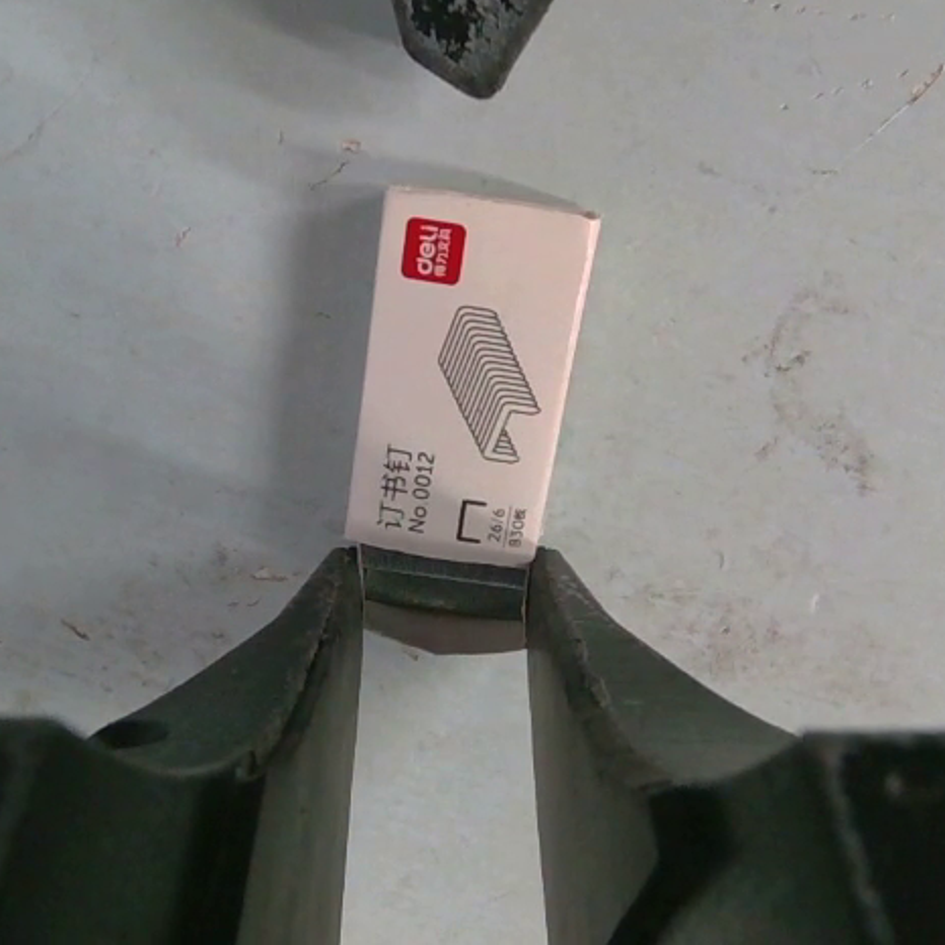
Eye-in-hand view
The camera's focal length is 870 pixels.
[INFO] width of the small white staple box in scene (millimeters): 29
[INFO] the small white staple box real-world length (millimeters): 54
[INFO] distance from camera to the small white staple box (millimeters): 126
